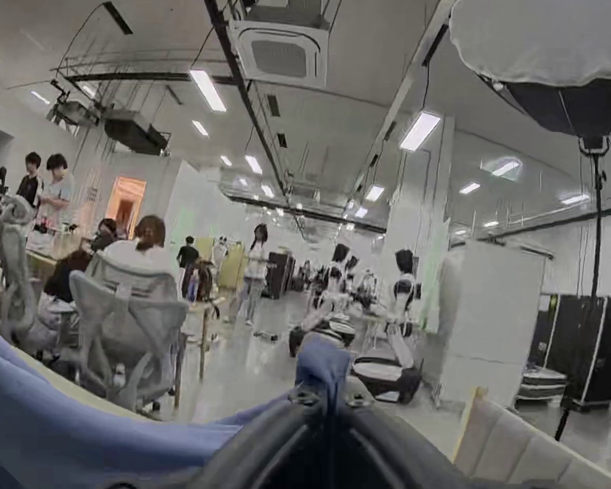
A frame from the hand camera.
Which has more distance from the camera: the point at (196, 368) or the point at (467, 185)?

the point at (467, 185)

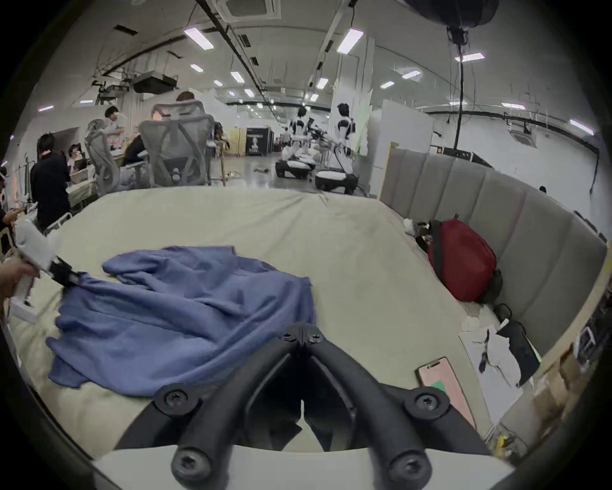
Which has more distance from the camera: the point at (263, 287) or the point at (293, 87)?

the point at (293, 87)

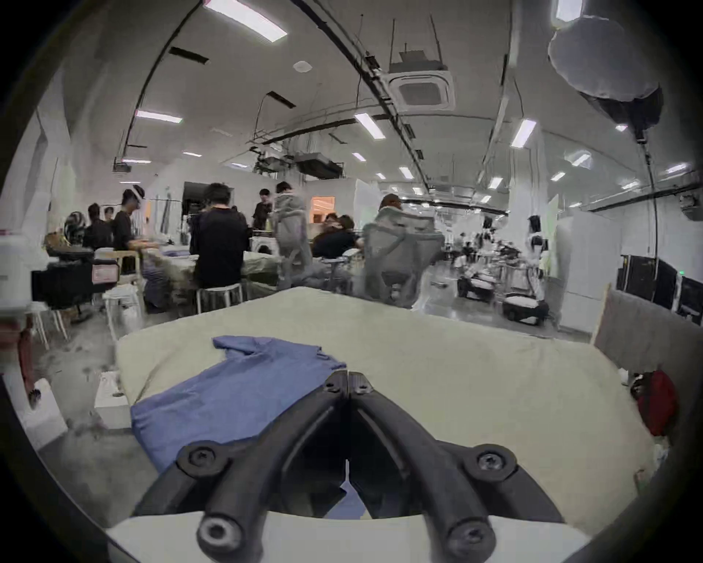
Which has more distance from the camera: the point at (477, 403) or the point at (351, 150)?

the point at (351, 150)

